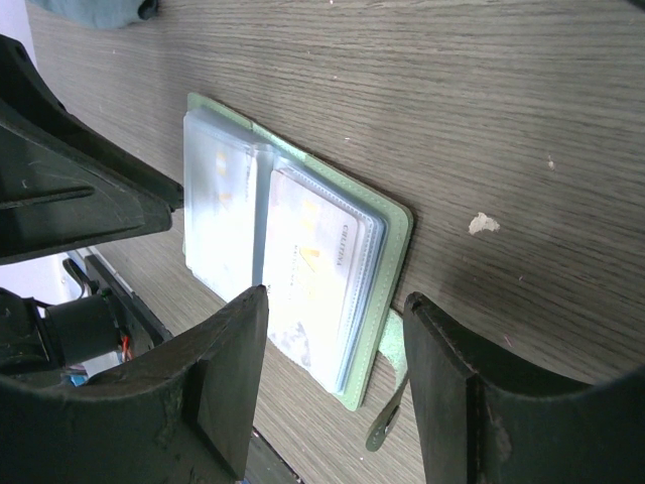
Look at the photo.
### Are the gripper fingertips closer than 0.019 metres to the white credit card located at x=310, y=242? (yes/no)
No

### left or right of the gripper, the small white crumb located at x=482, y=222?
Right

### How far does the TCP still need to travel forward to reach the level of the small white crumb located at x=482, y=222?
0.010 metres

